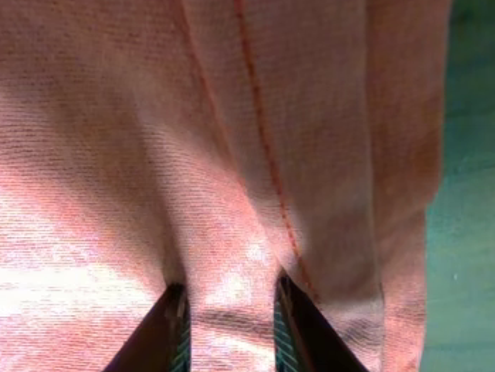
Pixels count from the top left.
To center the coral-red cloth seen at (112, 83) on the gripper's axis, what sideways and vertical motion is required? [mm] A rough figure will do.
16 mm left, 53 mm up
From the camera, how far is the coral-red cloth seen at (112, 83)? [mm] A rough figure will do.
64 mm
